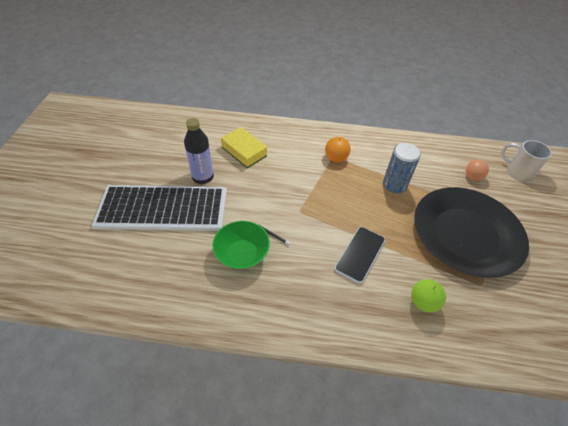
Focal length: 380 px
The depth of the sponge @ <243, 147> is 1036 millimeters.
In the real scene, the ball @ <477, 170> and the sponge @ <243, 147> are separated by 620 millimeters, point to point.
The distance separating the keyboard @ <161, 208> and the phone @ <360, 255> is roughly 484 millimeters.
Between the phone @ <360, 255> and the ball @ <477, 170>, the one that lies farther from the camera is the ball.
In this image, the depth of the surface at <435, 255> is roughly 856 millimeters.
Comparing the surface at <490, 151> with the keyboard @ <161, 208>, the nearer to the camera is the keyboard @ <161, 208>.
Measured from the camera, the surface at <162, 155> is 1060 millimeters away.
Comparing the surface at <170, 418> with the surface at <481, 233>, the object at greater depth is the surface at <170, 418>.
